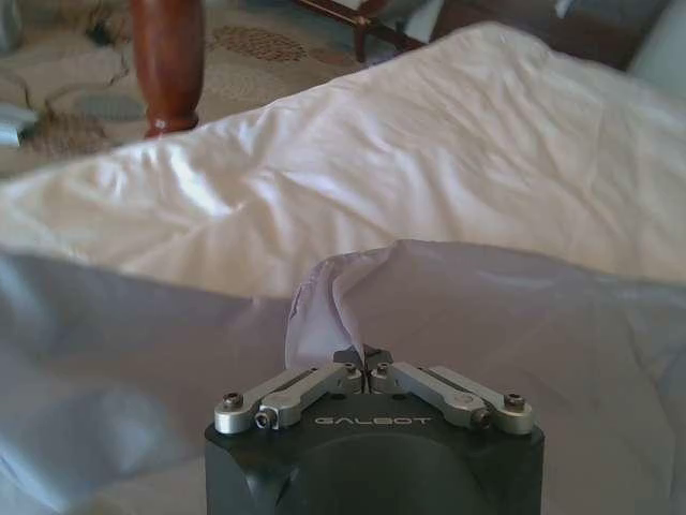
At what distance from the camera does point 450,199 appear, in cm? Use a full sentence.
Seen from the camera, point 450,199 lies at a depth of 47 centimetres.
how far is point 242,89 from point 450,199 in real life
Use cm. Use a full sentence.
A string stretched from point 450,199 to point 242,89 would measure 187 centimetres.
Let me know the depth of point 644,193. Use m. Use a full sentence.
Measured from the camera, point 644,193 is 0.63 metres away.
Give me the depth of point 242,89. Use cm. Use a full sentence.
In camera coordinates, point 242,89 has a depth of 207 centimetres.
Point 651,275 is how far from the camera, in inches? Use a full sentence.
The z-distance from the camera to point 651,275 is 18 inches.
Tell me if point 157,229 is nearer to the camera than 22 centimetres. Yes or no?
No
